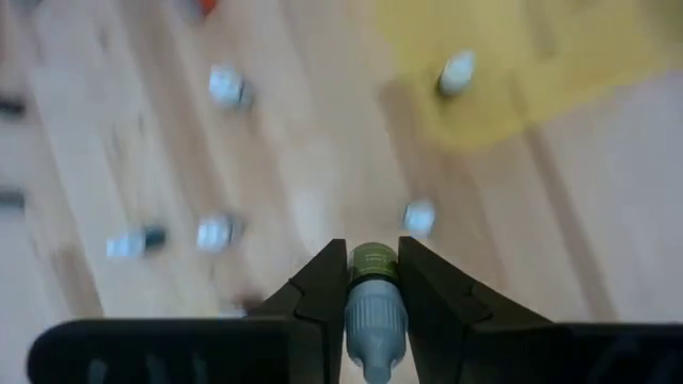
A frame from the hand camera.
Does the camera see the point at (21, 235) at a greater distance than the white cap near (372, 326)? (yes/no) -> Yes.
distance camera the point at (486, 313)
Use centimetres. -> 6.2 cm.
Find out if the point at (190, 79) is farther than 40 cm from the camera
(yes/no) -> No.
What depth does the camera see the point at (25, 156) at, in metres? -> About 0.278 m from the camera.
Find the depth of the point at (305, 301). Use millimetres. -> Depth: 67 mm.
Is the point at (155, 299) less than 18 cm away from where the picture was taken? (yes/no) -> No.
